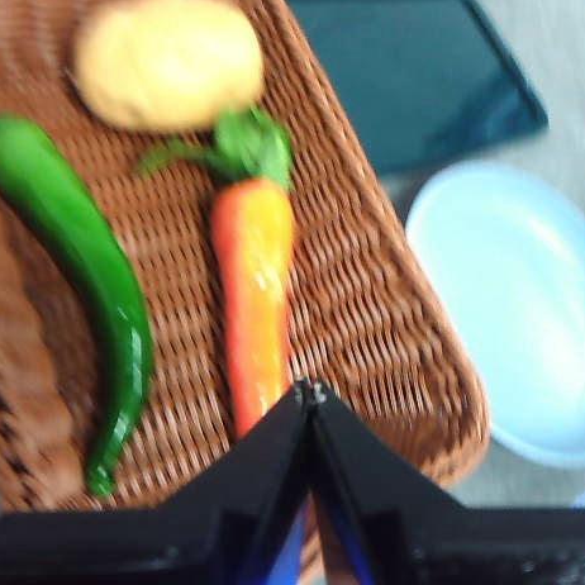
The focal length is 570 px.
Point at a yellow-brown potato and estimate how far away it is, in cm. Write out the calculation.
Pixel: (167, 60)
Opposite edges: (81, 97), (250, 26)
Size in pixels = sqrt((250 - 81)**2 + (97 - 26)**2) = 183 px
Actual size ~ 8.9 cm
Distance from the camera = focal length * actual size / size in pixels = 570 * 8.9 / 183 = 27.7 cm
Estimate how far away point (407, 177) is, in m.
0.394
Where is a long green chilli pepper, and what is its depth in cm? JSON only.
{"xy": [74, 248], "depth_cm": 23.6}
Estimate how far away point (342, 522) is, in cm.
8.6
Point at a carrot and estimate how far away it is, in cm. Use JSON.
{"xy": [252, 300], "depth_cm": 26.5}
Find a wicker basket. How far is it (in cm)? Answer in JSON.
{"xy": [402, 295], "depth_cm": 28.3}
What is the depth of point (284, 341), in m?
0.276
